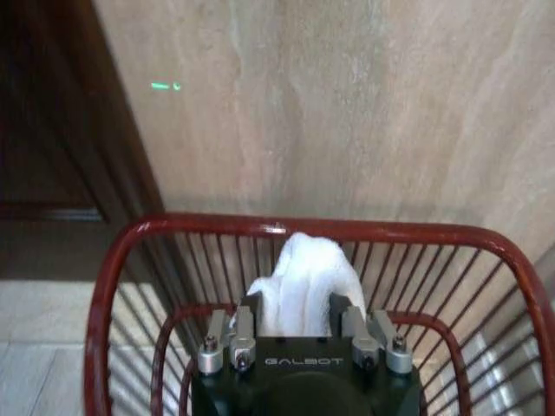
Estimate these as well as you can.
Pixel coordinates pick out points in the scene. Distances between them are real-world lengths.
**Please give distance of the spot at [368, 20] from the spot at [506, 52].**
Close to 115 mm.

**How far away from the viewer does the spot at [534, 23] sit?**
Looks like 213 mm.

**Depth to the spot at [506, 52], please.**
Somewhere near 225 mm.

